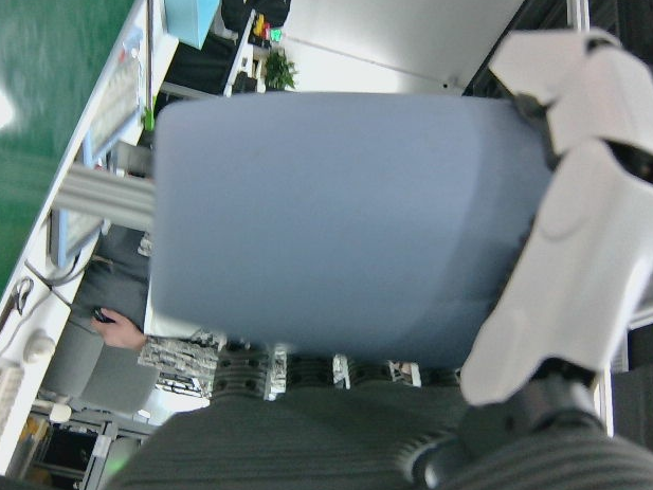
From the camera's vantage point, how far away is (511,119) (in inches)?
4.40

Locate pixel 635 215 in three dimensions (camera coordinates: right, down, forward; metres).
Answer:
(0.049, -0.005, 0.077)

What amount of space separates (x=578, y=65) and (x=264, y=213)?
7.6 centimetres

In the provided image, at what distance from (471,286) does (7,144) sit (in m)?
0.350

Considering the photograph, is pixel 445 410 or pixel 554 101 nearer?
pixel 554 101

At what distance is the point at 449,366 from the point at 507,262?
0.037 meters

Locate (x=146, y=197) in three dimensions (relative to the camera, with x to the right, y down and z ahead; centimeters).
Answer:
(-24.5, -6.5, 67.0)

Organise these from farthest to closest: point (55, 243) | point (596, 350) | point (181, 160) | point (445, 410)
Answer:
point (55, 243) > point (181, 160) > point (445, 410) > point (596, 350)

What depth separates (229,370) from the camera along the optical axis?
145 mm

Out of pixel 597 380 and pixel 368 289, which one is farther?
pixel 368 289

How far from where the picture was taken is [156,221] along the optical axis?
0.144 m

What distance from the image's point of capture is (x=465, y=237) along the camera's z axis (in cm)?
11.7

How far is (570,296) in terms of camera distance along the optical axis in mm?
82

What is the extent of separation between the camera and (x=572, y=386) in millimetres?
85

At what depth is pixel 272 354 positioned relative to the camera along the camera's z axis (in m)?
0.153

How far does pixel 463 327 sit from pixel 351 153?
5.0 cm

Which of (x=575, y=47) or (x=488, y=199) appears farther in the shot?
(x=488, y=199)

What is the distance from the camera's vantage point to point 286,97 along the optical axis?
11.5cm

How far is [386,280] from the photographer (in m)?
0.113

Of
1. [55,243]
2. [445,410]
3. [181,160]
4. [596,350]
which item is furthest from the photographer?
[55,243]

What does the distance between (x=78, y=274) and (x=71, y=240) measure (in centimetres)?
16.0

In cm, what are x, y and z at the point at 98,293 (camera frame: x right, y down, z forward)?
(-61.8, 13.2, 133.3)

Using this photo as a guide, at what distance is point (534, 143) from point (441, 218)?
2.9cm
